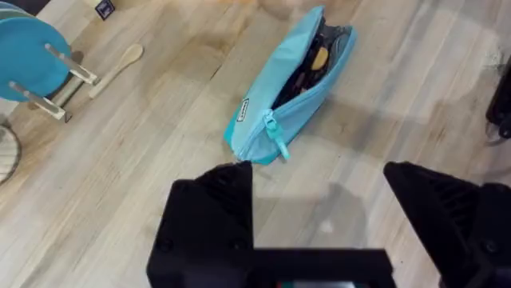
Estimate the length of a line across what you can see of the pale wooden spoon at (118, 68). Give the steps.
True size ≈ 11.1 cm
Endpoints: (90, 96), (141, 46)
Apparent size = √((141 - 90)² + (96 - 46)²) = 71 px
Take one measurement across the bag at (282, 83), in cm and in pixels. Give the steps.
True size ≈ 9.7 cm
Endpoints: (262, 71), (319, 106)
Apparent size = √((319 - 262)² + (106 - 71)²) = 67 px
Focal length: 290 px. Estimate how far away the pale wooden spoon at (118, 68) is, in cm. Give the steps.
Depth = focal length · true size / apparent size = 290 · 11.1 / 71 = 45.3 cm
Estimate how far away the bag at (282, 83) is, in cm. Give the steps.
Depth = focal length · true size / apparent size = 290 · 9.7 / 67 = 42.0 cm
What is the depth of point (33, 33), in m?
0.373
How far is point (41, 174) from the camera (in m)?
0.415
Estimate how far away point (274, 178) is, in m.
0.408
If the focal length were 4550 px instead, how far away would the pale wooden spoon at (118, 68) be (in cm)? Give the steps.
Depth = focal length · true size / apparent size = 4550 · 11.1 / 71 = 711.3 cm
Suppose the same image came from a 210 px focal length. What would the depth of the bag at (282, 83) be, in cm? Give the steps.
Depth = focal length · true size / apparent size = 210 · 9.7 / 67 = 30.4 cm
